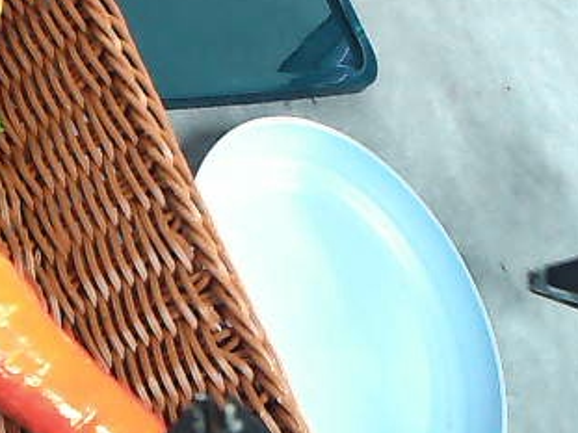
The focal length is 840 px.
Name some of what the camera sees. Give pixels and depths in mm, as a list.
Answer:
- plate [354, 329]: 406 mm
- basket [75, 183]: 289 mm
- carrot [8, 350]: 225 mm

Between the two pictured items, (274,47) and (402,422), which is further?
(274,47)

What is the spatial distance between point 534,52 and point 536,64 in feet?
0.050

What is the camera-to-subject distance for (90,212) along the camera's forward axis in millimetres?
286

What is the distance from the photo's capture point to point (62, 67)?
29.3 cm

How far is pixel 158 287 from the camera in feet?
0.909

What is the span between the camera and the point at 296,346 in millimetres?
375

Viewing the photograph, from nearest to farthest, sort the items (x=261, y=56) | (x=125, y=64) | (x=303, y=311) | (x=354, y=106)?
(x=125, y=64), (x=303, y=311), (x=261, y=56), (x=354, y=106)

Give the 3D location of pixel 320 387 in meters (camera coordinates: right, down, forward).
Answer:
(0.014, 0.076, 0.374)

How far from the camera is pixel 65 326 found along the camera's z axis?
0.282 meters

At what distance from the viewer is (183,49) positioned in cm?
41.1

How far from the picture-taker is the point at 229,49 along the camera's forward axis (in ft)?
1.430

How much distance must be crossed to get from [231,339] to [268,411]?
0.026 m

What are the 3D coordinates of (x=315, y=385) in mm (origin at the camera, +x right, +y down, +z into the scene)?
(12, 75, 373)

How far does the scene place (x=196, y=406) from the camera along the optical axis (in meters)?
0.128

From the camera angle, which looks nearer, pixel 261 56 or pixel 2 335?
pixel 2 335

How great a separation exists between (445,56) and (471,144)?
72mm

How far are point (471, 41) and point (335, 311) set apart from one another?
32.3 cm
